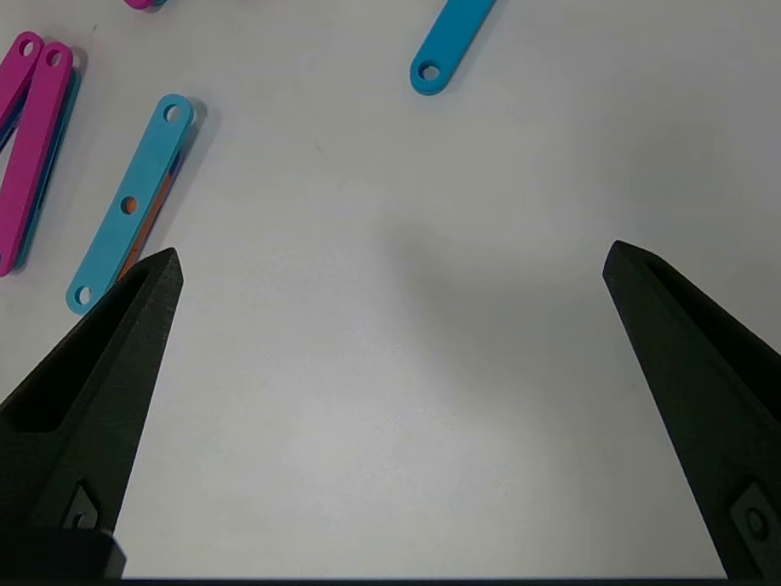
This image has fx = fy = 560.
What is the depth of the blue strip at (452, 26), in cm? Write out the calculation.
Actual size: about 1.9 cm
Edge pixels: (437, 18), (473, 38)
Size in pixels = sqrt((473 - 437)^2 + (38 - 18)^2) = 41 px
Distance = focal length * actual size / size in pixels = 560 * 1.9 / 41 = 26.0 cm
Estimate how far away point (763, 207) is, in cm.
21.5
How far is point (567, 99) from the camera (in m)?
0.238
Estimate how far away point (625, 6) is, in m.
0.236
